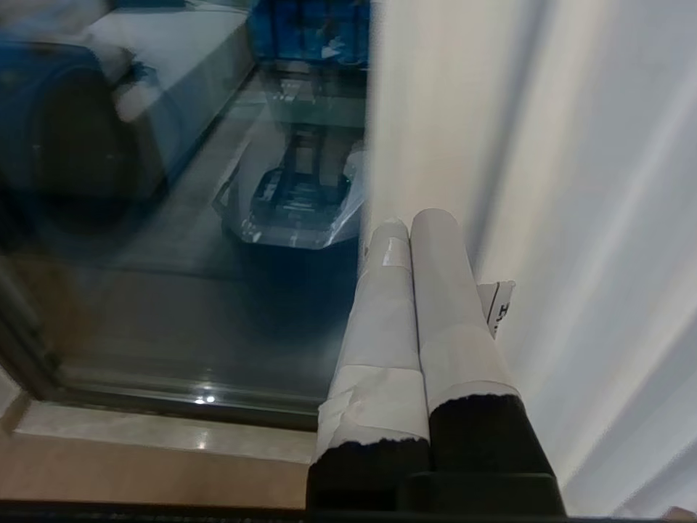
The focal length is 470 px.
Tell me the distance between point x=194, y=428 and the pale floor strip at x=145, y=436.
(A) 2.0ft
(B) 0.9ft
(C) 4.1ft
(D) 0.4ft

D

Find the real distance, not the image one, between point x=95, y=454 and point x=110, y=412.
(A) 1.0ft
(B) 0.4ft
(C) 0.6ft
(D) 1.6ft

B

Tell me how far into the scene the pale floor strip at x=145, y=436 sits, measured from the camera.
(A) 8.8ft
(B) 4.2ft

B

